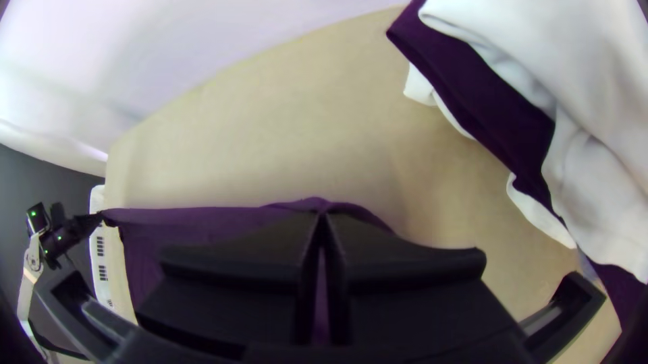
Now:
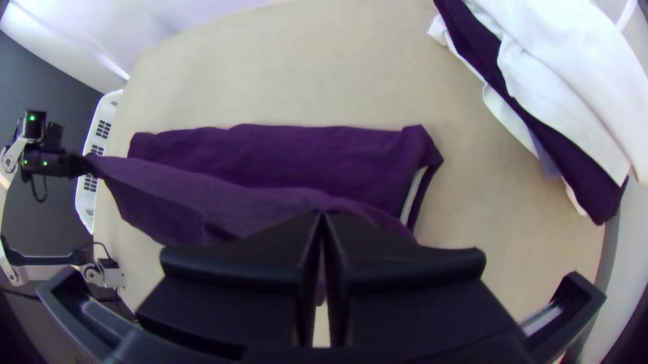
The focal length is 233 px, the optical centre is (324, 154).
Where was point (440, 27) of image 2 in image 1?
[424, 88]
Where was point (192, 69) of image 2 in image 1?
[146, 178]
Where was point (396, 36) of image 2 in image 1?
[356, 106]
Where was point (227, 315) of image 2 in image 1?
on the gripper
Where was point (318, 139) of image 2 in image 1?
hidden
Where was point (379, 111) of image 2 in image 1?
hidden
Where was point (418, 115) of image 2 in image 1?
hidden
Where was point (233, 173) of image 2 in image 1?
hidden
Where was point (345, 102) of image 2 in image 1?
hidden
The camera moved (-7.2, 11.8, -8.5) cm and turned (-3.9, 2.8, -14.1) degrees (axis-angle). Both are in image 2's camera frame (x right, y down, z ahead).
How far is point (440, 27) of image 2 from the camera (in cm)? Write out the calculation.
In image 1: (424, 88)
Lens distortion: too large to triangulate
Estimated depth ≈ 23.1 cm
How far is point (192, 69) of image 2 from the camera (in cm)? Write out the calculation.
In image 1: (146, 178)
Lens distortion: too large to triangulate
Estimated depth ≈ 41.3 cm
